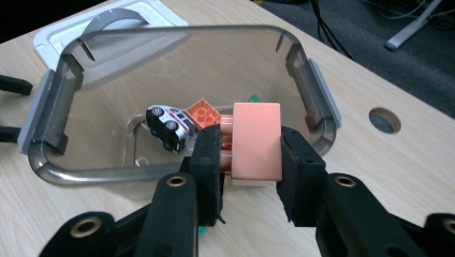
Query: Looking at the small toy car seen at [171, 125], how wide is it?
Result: 63 mm
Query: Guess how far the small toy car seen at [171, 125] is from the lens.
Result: 279 mm
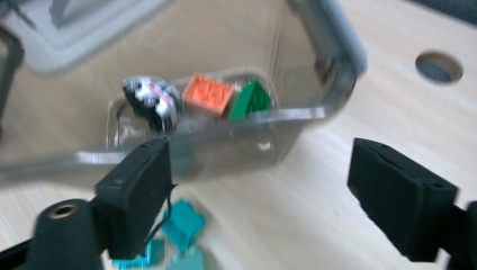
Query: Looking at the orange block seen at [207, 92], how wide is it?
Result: 49 mm
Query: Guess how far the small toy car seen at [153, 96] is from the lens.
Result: 239 mm
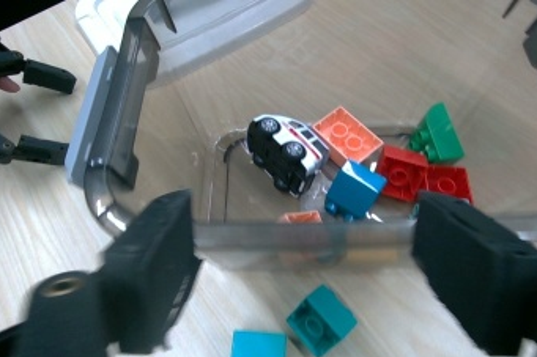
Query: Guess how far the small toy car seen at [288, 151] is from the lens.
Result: 239 mm
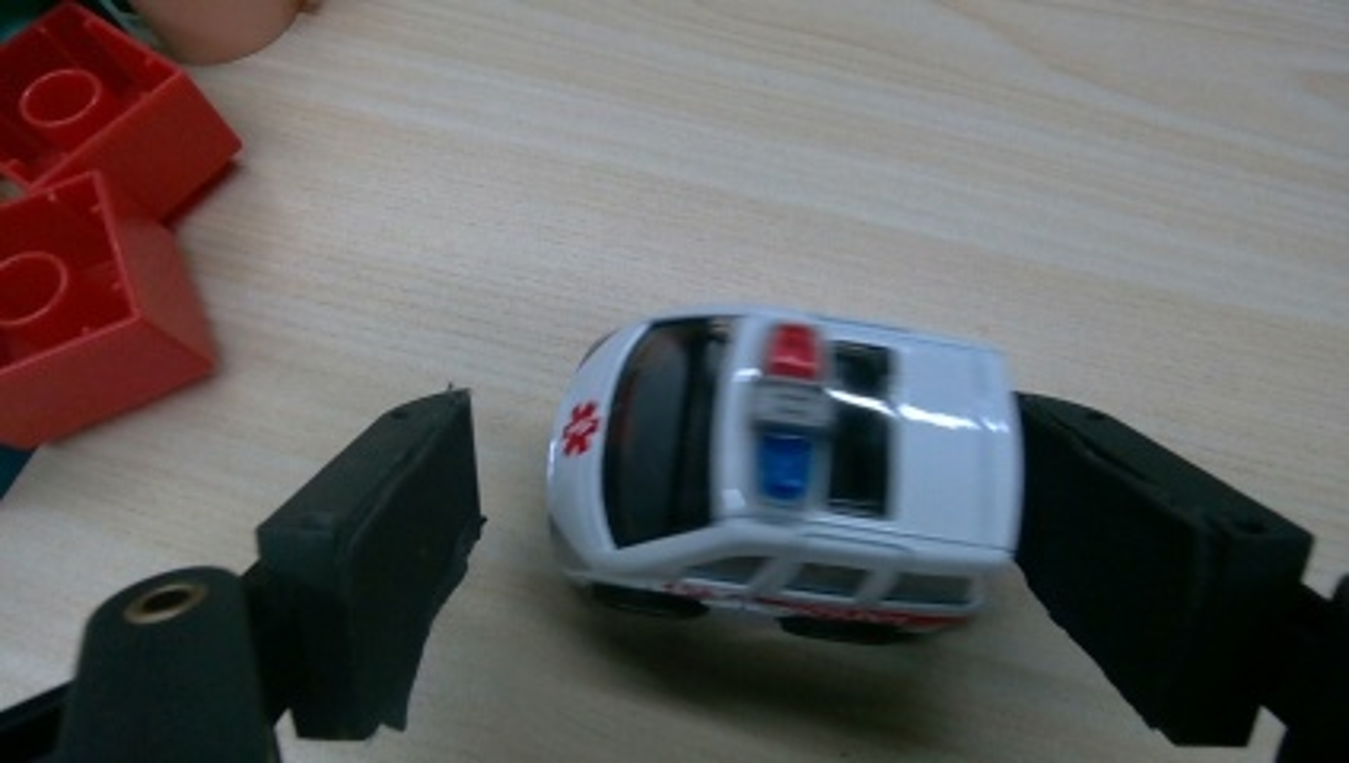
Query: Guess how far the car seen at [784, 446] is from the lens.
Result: 76 mm
